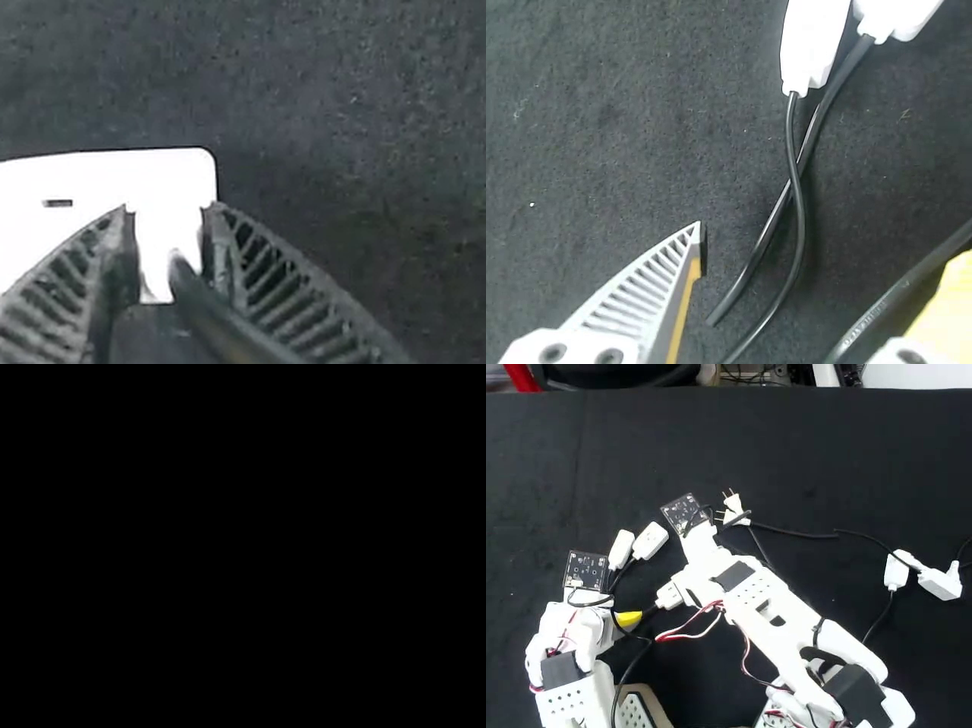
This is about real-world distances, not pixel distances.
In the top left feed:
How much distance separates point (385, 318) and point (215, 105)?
0.199 feet

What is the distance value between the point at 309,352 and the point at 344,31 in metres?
0.08

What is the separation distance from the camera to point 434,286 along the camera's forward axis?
15.8 centimetres

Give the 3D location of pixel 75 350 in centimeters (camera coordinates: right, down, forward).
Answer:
(-2.2, 2.2, 9.3)

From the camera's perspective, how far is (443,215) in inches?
6.16

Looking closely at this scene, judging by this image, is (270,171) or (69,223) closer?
(69,223)

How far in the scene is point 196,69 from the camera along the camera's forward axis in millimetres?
156

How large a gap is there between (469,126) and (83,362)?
10.0 cm

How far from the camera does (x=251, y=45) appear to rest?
15.5 cm

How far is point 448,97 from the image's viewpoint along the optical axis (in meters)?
0.15

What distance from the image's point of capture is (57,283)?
0.348 feet

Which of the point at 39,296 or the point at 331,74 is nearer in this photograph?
the point at 39,296

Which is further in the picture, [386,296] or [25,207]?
[386,296]

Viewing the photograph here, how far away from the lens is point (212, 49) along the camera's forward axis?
0.16 metres

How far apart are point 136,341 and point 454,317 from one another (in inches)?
2.80

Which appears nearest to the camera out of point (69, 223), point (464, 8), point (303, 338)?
point (303, 338)

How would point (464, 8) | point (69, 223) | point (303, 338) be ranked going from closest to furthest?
point (303, 338) → point (69, 223) → point (464, 8)

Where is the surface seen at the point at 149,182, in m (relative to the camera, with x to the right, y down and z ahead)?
(-0.017, 0.000, 0.129)

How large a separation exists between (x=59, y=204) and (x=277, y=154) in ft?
0.17

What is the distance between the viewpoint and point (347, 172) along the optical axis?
0.16 metres

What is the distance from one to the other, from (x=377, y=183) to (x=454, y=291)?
29 mm

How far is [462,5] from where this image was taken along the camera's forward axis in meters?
0.15

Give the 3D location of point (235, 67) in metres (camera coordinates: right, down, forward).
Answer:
(-0.002, -0.026, 0.156)
